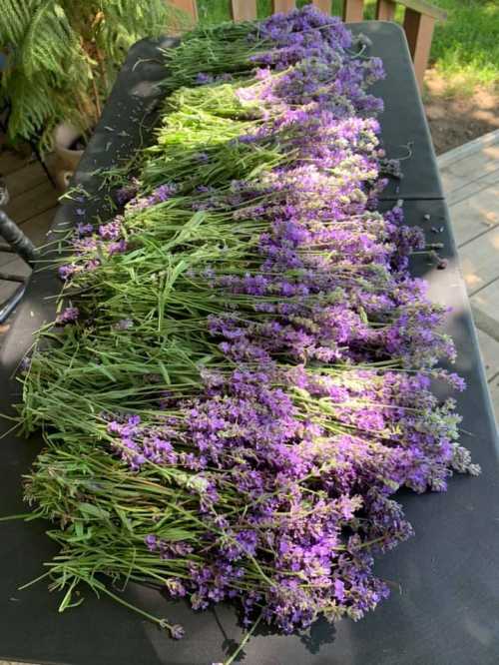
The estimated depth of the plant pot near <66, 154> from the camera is 260 cm.
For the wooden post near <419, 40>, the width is 8 cm.
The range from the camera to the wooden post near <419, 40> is 283 cm.
